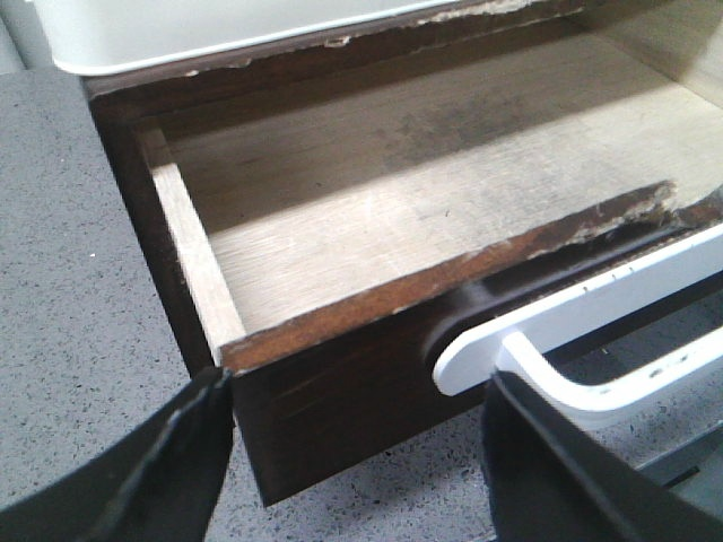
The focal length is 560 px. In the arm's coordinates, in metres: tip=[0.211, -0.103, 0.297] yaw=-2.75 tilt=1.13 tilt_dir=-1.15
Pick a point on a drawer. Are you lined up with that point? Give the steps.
Drawer: at (340, 203)
Going straight down, the gripper lands at: (363, 532)
Gap right in the picture ≈ -0.012 m
Gap up in the picture ≈ 0.147 m
Picture right, in the arm's axes = (cos(yaw), sin(yaw)) = (cos(-2.75), sin(-2.75)) = (-0.924, -0.382)
Picture up, in the arm's axes = (-sin(yaw), cos(yaw)) = (0.382, -0.924)
Move = gap right * picture right + gap up * picture up = -0.012 * (-0.924, -0.382) + 0.147 * (0.382, -0.924) = (0.067, -0.131) m
Target = tip + move = (0.211, -0.103) + (0.067, -0.131) = (0.278, -0.234) m
Distance to move = sqrt(0.067^2 + (-0.131)^2) = 0.147 m
Lined up (within 0.02 m)? 0.147 >= 0.02, so no
